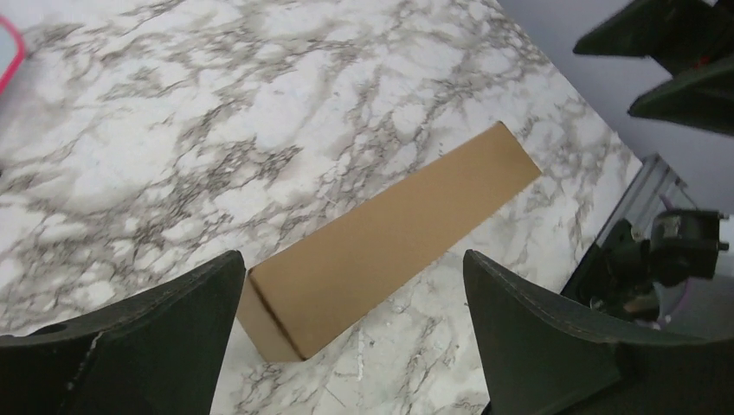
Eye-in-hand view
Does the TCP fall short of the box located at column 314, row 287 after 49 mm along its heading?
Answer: nope
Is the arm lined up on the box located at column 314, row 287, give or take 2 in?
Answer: nope
